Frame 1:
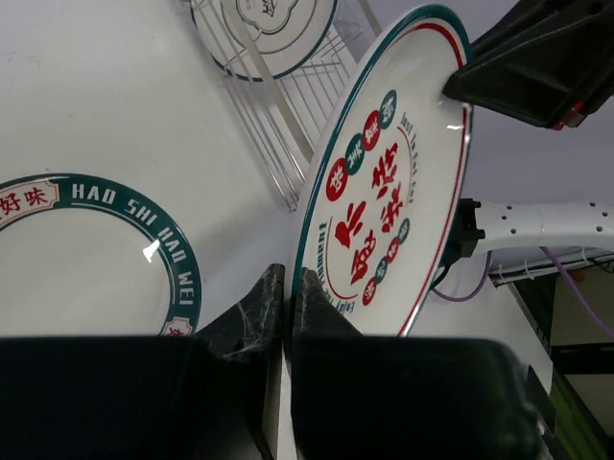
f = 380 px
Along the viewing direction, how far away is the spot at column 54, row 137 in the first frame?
The spot at column 54, row 137 in the first frame appears at a camera distance of 13.5 inches.
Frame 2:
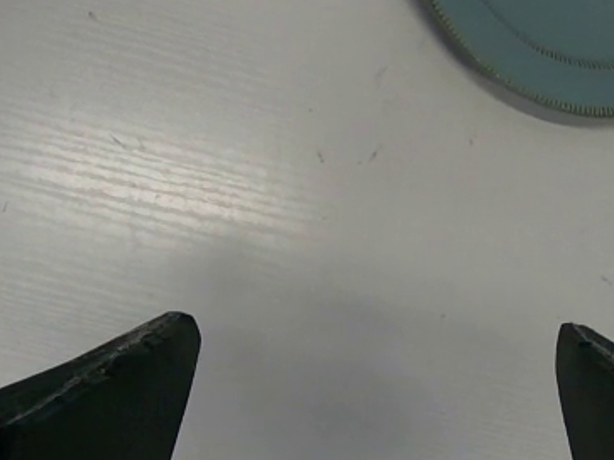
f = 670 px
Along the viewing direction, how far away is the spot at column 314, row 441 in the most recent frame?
The distance between the lens and the spot at column 314, row 441 in the most recent frame is 12.5 inches.
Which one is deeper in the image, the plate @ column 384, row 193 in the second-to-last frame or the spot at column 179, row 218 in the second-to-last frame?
Between the spot at column 179, row 218 in the second-to-last frame and the plate @ column 384, row 193 in the second-to-last frame, the more distant from the lens is the spot at column 179, row 218 in the second-to-last frame.
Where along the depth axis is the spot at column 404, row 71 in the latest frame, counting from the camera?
Seen from the camera, the spot at column 404, row 71 in the latest frame lies at a depth of 12.8 inches.
